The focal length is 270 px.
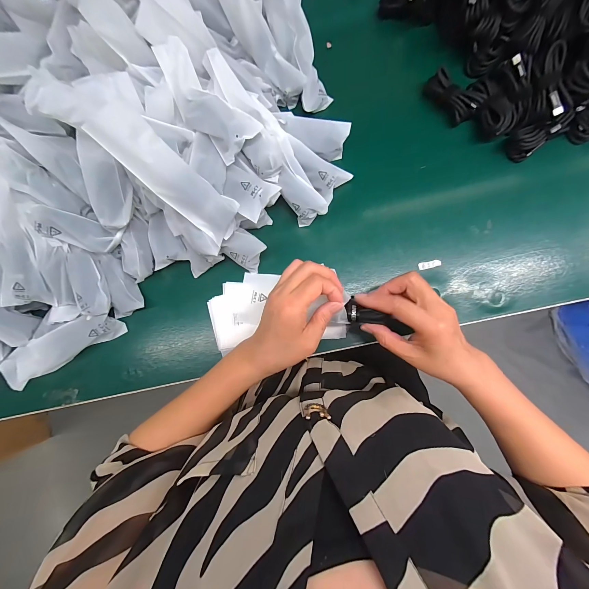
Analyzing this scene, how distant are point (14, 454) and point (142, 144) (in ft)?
4.918

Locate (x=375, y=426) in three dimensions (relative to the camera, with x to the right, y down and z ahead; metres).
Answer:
(0.070, 0.113, 0.230)

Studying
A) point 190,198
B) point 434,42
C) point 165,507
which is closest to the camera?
point 165,507

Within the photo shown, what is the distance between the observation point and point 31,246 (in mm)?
322

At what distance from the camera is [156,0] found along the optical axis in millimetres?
272

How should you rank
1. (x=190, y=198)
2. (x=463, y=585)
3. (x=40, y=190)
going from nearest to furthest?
(x=463, y=585) → (x=190, y=198) → (x=40, y=190)

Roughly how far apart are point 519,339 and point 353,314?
114.2cm

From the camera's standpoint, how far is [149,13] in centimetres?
28.1

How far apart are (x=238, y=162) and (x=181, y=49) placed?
0.124 m

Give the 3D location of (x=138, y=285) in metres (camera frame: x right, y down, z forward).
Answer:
(-0.225, -0.013, 0.388)

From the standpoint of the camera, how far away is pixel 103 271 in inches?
14.26

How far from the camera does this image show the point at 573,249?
33.6cm

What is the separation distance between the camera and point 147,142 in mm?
232

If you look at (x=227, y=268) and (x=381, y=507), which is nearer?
(x=381, y=507)

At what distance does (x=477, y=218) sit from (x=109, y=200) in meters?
0.471

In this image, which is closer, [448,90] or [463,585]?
[463,585]

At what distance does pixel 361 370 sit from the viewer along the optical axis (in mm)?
392

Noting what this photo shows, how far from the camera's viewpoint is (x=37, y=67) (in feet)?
0.983

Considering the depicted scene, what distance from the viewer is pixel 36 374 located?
36.5 centimetres

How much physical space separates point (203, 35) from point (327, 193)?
220mm

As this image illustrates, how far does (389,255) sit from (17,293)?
473 mm

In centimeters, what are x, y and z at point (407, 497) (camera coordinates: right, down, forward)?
(7.7, 13.8, 18.3)

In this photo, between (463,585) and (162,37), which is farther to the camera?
(162,37)
